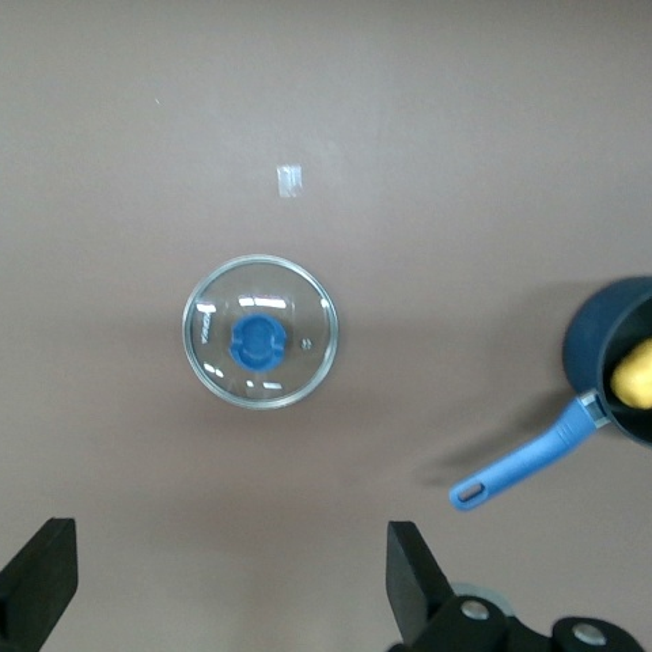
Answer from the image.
* **Image vertical correction to aim the fingers at the blue knob:** up
* **depth to the blue knob:** 53.3 centimeters
